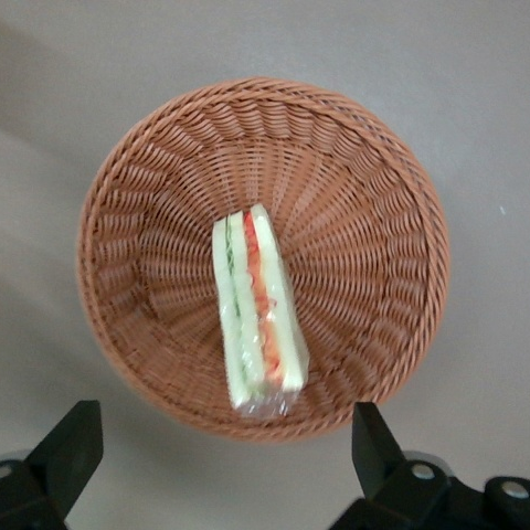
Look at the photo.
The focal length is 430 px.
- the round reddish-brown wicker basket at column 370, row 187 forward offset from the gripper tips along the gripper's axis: 20.2 centimetres
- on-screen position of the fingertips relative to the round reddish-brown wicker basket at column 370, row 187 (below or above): below
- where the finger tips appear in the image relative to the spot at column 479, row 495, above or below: above
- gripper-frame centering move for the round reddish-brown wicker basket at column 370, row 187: right: 10.1 centimetres, up: 8.8 centimetres
